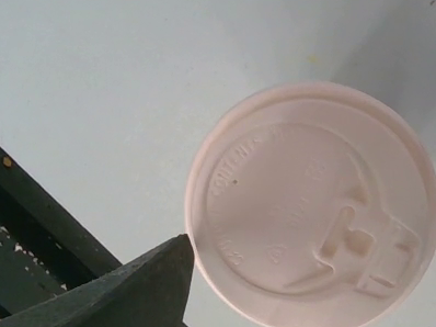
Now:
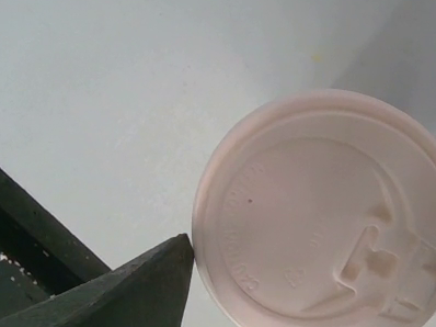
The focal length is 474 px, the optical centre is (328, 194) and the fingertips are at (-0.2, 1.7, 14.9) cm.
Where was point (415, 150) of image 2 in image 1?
[390, 137]
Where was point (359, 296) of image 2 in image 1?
[337, 273]
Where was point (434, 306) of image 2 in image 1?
[405, 282]
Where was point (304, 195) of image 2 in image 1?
[285, 177]
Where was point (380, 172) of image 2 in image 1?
[356, 157]
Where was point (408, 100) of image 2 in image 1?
[398, 96]
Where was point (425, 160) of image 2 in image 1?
[399, 146]
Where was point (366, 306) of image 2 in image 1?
[343, 282]
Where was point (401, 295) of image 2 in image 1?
[375, 272]
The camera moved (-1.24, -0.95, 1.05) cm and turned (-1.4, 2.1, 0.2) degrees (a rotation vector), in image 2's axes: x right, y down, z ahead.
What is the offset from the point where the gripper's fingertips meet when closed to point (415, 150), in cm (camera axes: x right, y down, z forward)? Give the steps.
Match in image 1: (390, 137)
Lens distortion: small
Without the rotation = (390, 137) rotated by (1.4, -2.1, -0.2) degrees = (372, 125)
Shift in x = 372 - 415 = -43 px
Pixels from centre = 372 - 328 = 44 px
Depth = (focal length * move right - pixels from centre * move ahead) / shift = (474 * (-1.24) - 44 * 1.05) / (-43) = (-587.76 - 46.2) / (-43) = -633.96 / (-43) = 14.7 cm
Right of the camera = (x - centre x) * depth / focal length = (415 - 328) * 14.7 / 474 = 2.7 cm
Down from the camera = (y - centre y) * depth / focal length = (150 - 194) * 14.7 / 474 = -1.4 cm
Offset = (right, down, depth) - fingertips = (2.7, -1.4, 14.7) - (-0.2, 1.7, 14.9) = (2.9, -3.1, -0.2) cm
Between the fingers? no
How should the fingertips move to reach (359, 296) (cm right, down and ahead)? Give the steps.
Match in image 1: (337, 273)
Lens distortion: small
Without the rotation = (337, 273) rotated by (1.4, -2.1, -0.2) degrees = (320, 261)
Shift in x = 320 - 359 = -39 px
Pixels from centre = 320 - 328 = -8 px
Depth = (focal length * move right - pixels from centre * move ahead) / shift = (474 * (-1.24) - (-8) * 1.05) / (-39) = (-587.76 - (-8.4)) / (-39) = -579.36 / (-39) = 14.9 cm
Right of the camera = (x - centre x) * depth / focal length = (359 - 328) * 14.9 / 474 = 1.0 cm
Down from the camera = (y - centre y) * depth / focal length = (296 - 194) * 14.9 / 474 = 3.2 cm
Offset = (right, down, depth) - fingertips = (1.0, 3.2, 14.9) - (-0.2, 1.7, 14.9) = (1.2, 1.5, 0.0) cm
Between the fingers? yes
